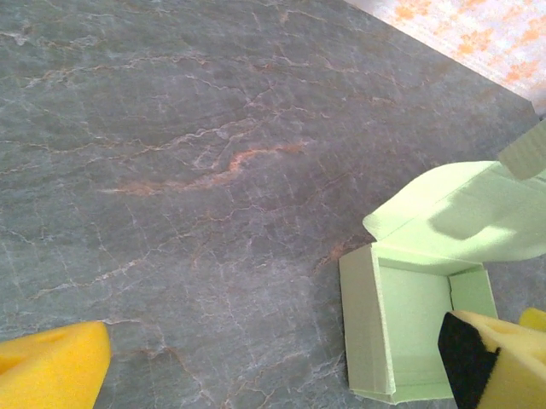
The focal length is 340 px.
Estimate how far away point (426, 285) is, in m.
0.33
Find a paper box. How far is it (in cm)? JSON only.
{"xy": [471, 213], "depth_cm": 22.8}
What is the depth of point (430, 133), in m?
0.43
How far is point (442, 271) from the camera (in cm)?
33.0
